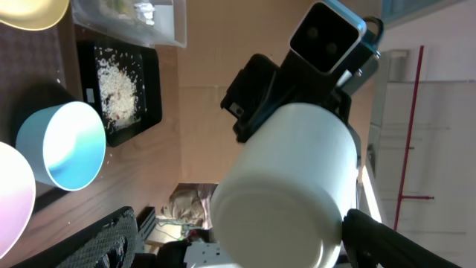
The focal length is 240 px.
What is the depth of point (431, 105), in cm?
264.2
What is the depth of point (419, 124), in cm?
270.5
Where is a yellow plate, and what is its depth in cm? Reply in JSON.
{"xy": [32, 15], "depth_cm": 29.6}
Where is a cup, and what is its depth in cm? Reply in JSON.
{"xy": [62, 135], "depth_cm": 35.0}
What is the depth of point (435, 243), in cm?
290.7
